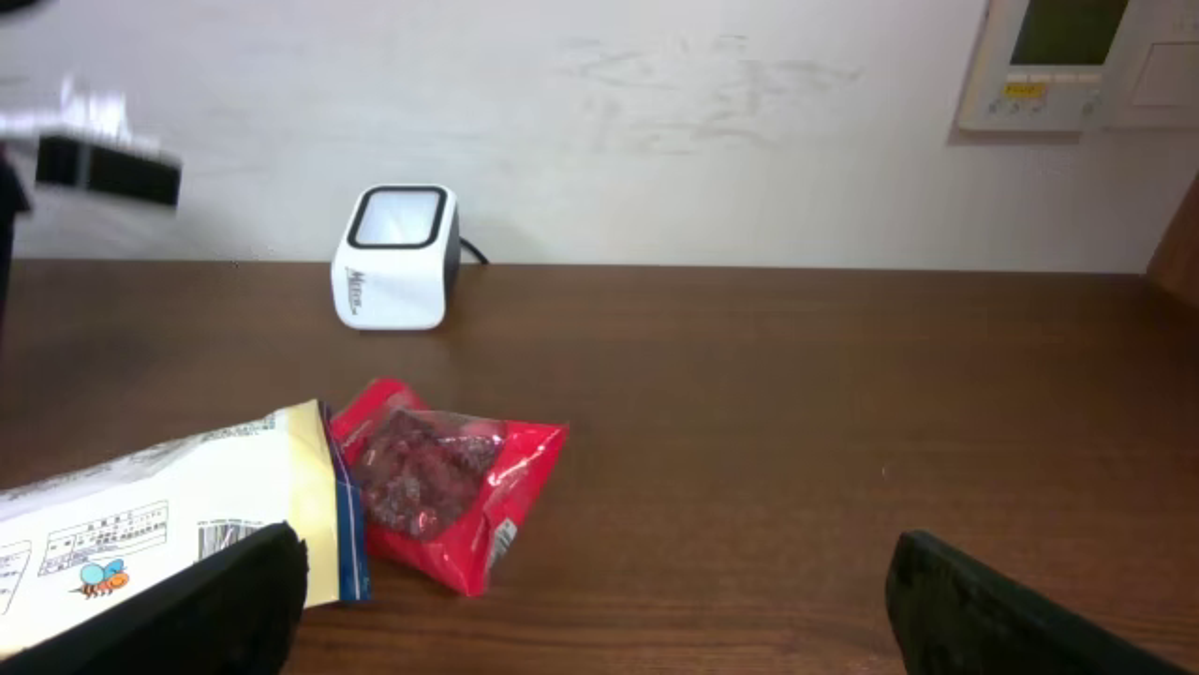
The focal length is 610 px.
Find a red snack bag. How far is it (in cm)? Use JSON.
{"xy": [446, 467], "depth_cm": 30.1}
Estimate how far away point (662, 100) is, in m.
0.544
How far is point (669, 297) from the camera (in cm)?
56.4
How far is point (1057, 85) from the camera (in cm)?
52.3
